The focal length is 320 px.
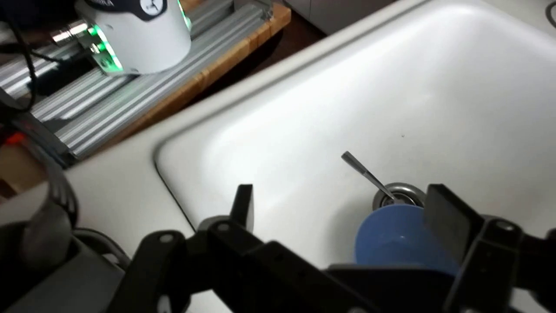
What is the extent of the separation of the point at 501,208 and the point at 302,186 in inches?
13.77

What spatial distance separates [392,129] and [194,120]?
1.334 feet

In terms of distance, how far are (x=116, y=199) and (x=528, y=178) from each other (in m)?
0.68

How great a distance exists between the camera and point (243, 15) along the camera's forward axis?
0.65 meters

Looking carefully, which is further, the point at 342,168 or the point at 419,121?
the point at 419,121

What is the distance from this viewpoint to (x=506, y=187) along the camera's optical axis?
0.58m

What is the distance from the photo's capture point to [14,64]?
0.55 meters

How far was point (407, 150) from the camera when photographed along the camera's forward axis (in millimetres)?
626

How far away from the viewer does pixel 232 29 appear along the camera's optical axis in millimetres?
634

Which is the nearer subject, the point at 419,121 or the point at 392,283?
the point at 392,283

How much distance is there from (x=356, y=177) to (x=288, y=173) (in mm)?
135

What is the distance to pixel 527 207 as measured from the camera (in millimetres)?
561

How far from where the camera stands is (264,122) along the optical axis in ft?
1.46

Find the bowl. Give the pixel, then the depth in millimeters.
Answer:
(397,239), 530 millimeters

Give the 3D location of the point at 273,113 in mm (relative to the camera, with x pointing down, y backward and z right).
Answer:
(-64, -448, -9)

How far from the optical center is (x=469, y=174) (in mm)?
597

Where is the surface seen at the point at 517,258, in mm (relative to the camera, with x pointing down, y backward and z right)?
(29, -91, 68)
